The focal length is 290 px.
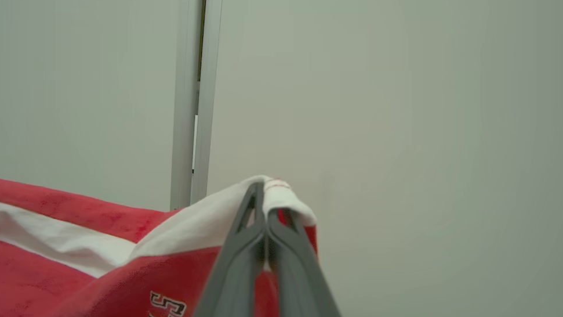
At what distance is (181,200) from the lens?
0.570 meters

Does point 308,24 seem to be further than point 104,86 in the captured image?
No

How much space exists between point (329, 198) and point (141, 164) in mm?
383

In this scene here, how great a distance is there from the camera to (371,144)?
1.620 ft

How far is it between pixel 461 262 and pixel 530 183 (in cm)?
16.6

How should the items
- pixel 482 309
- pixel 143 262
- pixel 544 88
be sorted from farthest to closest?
pixel 482 309 → pixel 544 88 → pixel 143 262

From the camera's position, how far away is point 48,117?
1.921 feet

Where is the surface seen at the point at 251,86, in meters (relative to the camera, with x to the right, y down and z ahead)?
(-0.053, -0.126, 0.508)

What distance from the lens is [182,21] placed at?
518 mm

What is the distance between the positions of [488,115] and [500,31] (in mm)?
123

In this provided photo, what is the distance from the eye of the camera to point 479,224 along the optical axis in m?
0.492

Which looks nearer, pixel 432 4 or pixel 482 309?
pixel 432 4

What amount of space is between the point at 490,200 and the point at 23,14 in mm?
968

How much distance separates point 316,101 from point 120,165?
42.3 cm

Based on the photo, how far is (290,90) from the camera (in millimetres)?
500

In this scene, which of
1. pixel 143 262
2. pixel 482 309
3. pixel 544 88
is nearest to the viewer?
pixel 143 262

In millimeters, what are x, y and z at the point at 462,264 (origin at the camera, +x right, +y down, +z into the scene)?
(310, 182, 506)

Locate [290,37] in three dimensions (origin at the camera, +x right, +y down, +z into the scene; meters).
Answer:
(0.014, -0.202, 0.487)

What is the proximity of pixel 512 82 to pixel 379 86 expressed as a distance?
19.2 centimetres

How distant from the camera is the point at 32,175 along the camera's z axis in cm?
61.5

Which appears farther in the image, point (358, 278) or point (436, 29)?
point (358, 278)

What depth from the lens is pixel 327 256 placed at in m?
0.536

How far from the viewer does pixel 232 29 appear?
19.61 inches
